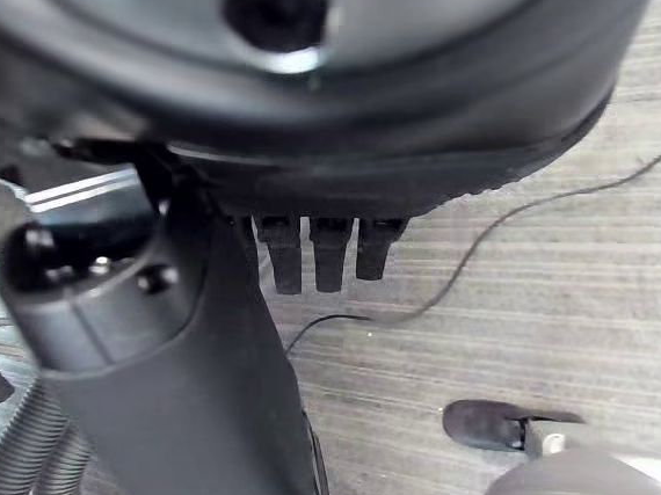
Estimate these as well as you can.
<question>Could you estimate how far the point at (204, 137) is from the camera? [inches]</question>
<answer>Roughly 2.3 inches.</answer>
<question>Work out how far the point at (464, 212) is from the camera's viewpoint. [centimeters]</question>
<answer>Roughly 63.5 centimeters.</answer>
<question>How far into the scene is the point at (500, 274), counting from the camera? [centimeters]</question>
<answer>Roughly 60.0 centimeters.</answer>
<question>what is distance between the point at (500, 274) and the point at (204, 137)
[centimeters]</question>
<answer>Roughly 62.6 centimeters.</answer>
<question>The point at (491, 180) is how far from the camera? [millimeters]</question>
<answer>Roughly 74 millimeters.</answer>
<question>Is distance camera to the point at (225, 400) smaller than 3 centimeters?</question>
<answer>No.</answer>
